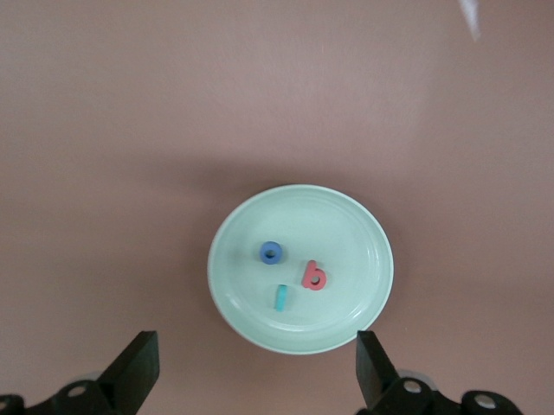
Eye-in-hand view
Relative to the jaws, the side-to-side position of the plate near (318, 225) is 2.0 inches to the right.
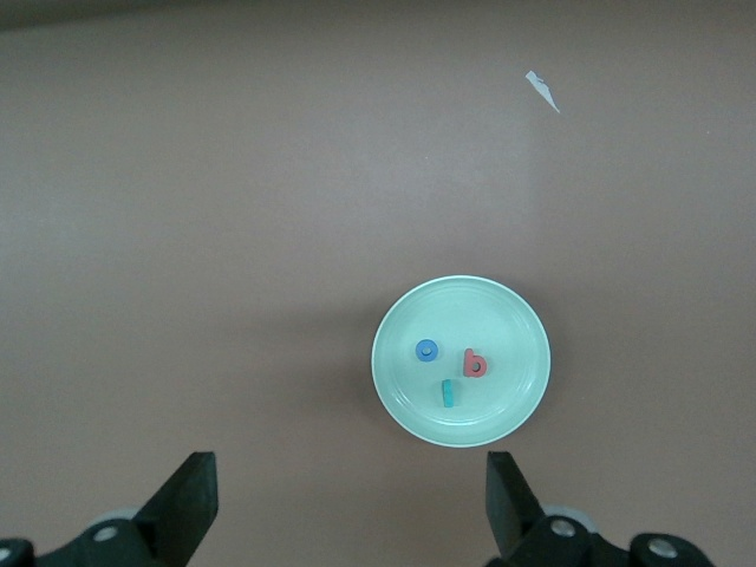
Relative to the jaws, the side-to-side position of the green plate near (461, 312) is 3.9 inches to the right.
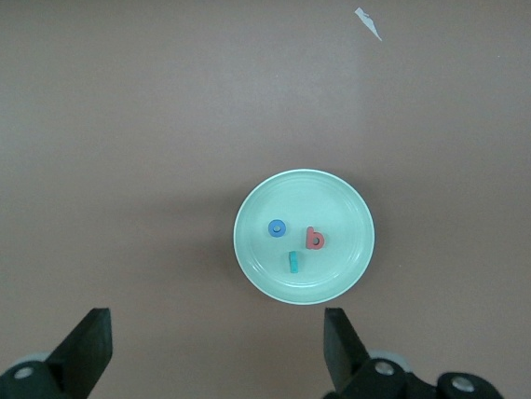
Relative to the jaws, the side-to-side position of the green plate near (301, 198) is 3.8 inches to the right.
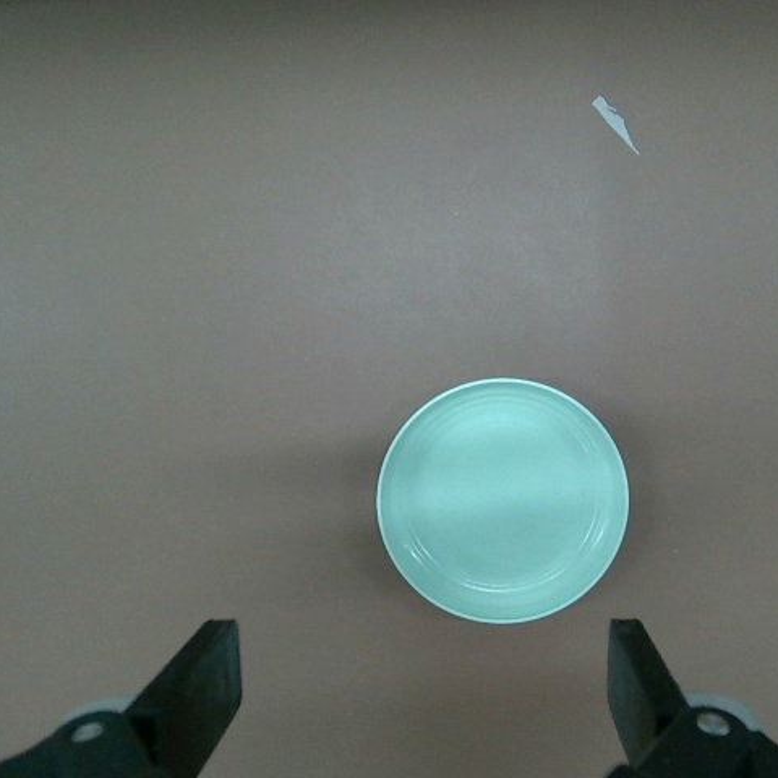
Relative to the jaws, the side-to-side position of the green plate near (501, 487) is 1.5 inches to the right.
